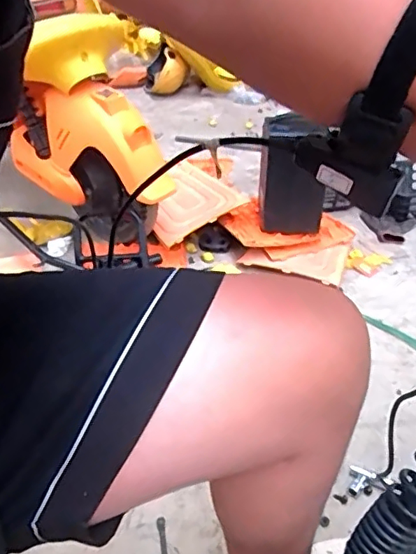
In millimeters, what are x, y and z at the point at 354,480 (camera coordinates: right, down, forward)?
(245, 341, 879)

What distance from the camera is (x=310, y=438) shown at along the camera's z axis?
425 mm

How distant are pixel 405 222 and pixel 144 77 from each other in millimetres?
1503

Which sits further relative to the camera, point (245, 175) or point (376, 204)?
point (245, 175)

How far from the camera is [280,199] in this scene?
57.31 inches

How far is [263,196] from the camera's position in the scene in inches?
57.80

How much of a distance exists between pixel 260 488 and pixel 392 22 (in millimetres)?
368

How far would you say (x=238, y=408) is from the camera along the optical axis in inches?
15.39

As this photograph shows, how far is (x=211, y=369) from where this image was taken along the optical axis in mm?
380

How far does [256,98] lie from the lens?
2.460 m

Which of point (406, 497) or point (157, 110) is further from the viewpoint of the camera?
point (157, 110)

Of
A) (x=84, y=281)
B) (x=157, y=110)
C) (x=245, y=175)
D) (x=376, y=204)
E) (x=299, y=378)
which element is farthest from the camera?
(x=157, y=110)

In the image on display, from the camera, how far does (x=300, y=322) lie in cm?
39.4

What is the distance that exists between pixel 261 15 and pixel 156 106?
7.149 feet

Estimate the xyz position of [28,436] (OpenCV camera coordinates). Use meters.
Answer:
(-0.118, 0.106, 0.364)

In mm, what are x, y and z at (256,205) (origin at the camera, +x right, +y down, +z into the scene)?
(136, -196, 1521)

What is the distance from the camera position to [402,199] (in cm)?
159.6

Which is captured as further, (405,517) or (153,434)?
(405,517)

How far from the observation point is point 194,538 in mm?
805

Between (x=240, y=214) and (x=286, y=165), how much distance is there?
0.578 ft

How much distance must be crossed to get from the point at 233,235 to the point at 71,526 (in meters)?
1.110

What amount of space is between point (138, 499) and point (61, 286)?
169 millimetres

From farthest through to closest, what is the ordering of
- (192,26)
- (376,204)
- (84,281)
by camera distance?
(84,281), (376,204), (192,26)
